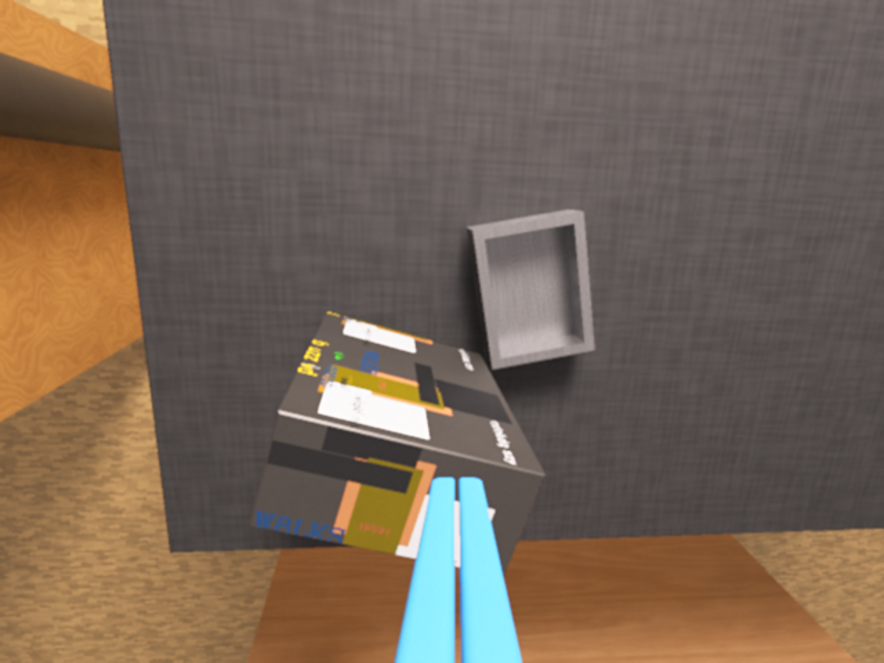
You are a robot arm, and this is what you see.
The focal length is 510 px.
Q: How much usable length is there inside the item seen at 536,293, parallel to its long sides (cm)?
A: approximately 9 centimetres
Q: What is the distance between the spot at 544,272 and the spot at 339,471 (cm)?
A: approximately 23 centimetres
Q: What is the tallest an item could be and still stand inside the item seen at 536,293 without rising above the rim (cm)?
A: approximately 2 centimetres
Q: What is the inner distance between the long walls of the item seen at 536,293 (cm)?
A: approximately 6 centimetres
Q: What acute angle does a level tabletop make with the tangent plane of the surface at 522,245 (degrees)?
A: approximately 0 degrees
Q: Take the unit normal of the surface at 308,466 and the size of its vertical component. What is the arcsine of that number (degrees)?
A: approximately 90 degrees
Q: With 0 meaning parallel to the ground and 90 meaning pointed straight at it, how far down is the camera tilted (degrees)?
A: approximately 73 degrees
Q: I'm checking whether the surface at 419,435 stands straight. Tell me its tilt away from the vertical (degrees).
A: approximately 0 degrees
